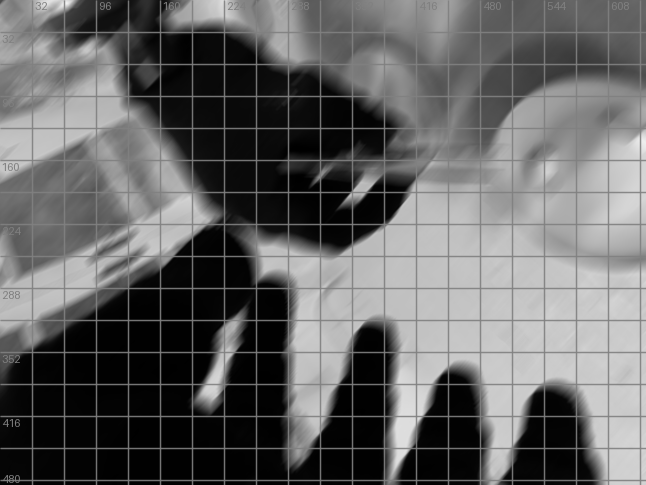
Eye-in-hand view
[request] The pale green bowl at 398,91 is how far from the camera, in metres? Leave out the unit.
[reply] 0.252
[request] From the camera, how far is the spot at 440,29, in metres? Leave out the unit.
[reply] 0.208
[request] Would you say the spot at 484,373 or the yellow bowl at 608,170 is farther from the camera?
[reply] spot at 484,373
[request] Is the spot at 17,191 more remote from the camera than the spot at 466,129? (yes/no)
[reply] yes
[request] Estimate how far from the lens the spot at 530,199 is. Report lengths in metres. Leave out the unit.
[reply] 0.212
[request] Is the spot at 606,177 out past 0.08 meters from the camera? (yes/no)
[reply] yes
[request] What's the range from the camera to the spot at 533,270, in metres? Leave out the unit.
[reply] 0.243
